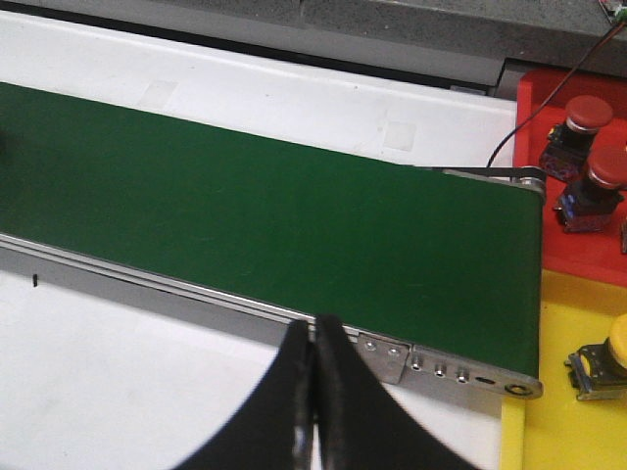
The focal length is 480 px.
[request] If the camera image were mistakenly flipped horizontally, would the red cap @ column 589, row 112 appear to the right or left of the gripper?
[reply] left
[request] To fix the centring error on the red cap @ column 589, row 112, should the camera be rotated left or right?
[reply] right
